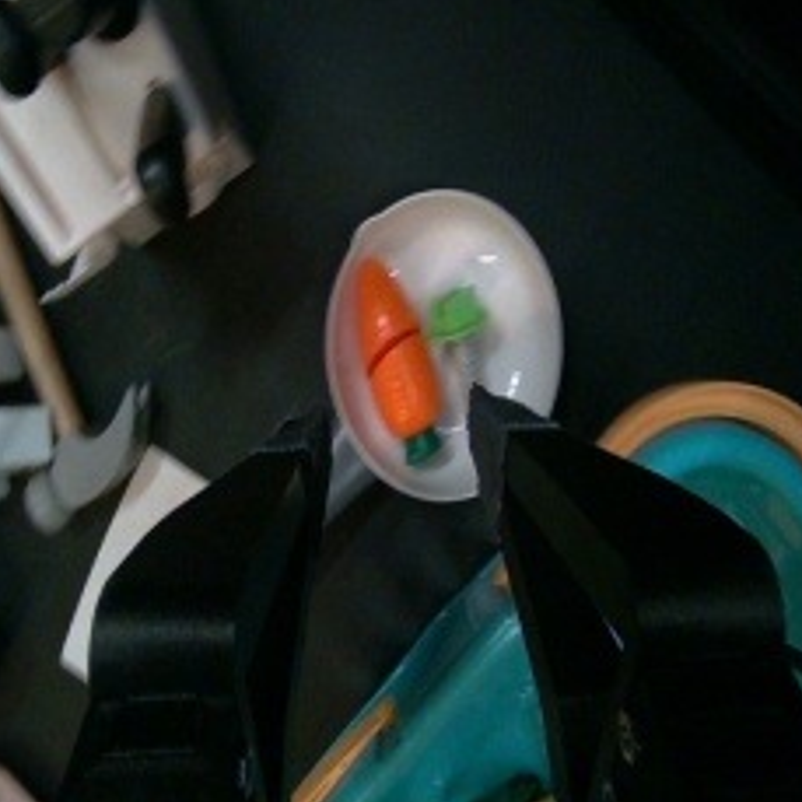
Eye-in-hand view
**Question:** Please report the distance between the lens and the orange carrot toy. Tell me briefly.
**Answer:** 27.2 cm from the camera.

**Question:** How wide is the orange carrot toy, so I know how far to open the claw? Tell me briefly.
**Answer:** About 3.1 cm across.

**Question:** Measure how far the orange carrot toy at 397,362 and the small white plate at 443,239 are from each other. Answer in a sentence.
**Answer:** My estimate is 5.6 cm.

